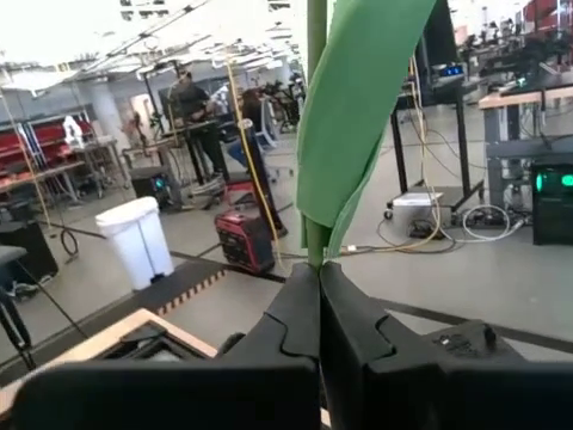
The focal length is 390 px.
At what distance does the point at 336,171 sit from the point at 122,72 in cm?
535.4

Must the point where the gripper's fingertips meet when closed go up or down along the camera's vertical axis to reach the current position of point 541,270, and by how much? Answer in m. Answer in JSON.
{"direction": "down", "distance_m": 0.290}

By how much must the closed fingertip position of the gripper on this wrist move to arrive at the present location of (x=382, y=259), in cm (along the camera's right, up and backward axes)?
(63.9, -28.3, -251.1)

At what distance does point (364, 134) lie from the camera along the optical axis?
0.089 metres

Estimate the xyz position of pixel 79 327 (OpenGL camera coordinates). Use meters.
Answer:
(-1.365, -0.743, -2.499)

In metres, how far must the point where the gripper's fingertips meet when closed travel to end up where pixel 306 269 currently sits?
0.010

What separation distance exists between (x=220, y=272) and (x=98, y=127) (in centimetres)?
301.3

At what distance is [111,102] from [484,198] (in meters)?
4.266

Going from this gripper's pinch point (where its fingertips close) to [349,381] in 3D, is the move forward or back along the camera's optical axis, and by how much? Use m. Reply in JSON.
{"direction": "back", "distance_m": 0.039}

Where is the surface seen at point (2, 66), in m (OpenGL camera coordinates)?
(-3.025, 1.585, -4.028)

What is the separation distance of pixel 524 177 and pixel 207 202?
11.004 ft

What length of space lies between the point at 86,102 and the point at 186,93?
4.349ft

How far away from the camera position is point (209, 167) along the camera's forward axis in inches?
184.94

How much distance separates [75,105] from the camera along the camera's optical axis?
4547 mm

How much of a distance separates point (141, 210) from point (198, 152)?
185.6cm

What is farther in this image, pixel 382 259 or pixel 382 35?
pixel 382 259

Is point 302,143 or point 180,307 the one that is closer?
point 302,143

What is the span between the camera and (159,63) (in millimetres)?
4798

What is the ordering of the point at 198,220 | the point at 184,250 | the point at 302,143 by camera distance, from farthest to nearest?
the point at 198,220 > the point at 184,250 > the point at 302,143

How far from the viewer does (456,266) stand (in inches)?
92.89

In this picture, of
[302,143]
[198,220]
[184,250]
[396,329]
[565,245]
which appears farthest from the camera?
[198,220]

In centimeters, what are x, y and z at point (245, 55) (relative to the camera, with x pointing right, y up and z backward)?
(-48.1, 185.5, -448.4)

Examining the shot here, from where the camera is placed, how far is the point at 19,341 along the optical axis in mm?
1266

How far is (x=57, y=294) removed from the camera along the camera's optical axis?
3.055 m

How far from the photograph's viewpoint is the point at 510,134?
2.727m

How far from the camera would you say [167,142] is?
4665 millimetres

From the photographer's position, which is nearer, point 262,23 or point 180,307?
point 180,307
